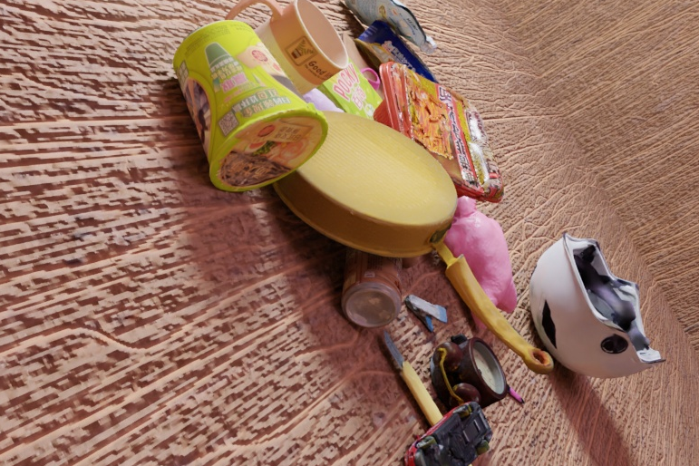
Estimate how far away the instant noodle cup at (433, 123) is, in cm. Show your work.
Edge pixels: (378, 66), (503, 187)
True size ≈ 21.5 cm
Size in pixels = √((503 − 378)² + (187 − 66)²) = 174 px
Focal length ≈ 830 px
Depth = focal length × true size ÷ size in pixels = 830 × 21.5 ÷ 174 = 102.6 cm
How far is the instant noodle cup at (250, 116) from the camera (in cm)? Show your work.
Edge pixels: (219, 20), (273, 182)
True size ≈ 15.0 cm
Size in pixels = √((273 − 219)² + (182 − 20)²) = 171 px
Depth = focal length × true size ÷ size in pixels = 830 × 15.0 ÷ 171 = 72.8 cm
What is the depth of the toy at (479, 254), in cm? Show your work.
Edge pixels: (461, 196), (511, 312)
True size ≈ 17.3 cm
Size in pixels = √((511 − 461)² + (312 − 196)²) = 126 px
Depth = focal length × true size ÷ size in pixels = 830 × 17.3 ÷ 126 = 114.0 cm
